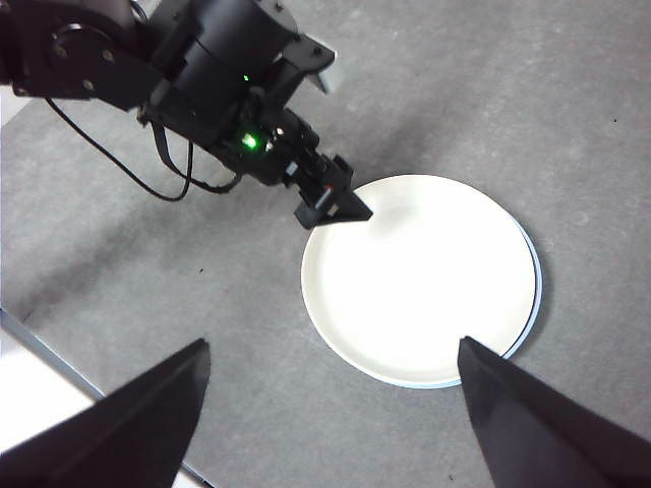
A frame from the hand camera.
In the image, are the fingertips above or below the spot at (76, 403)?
above

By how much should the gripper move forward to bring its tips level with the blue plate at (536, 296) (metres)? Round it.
0.25

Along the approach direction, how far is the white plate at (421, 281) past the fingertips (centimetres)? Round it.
29

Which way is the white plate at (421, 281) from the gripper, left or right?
right

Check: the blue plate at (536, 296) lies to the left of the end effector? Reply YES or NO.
NO

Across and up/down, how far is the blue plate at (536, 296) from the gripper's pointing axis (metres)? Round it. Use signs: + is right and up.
0.17, -0.11

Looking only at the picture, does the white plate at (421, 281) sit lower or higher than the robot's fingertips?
higher

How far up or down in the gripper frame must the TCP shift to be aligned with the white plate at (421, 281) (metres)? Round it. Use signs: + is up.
-0.12

